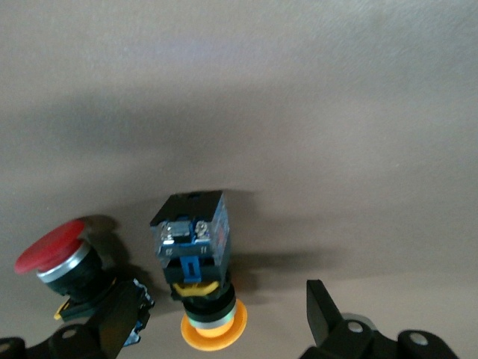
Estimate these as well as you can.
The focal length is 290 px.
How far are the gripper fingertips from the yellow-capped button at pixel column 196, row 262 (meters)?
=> 0.041
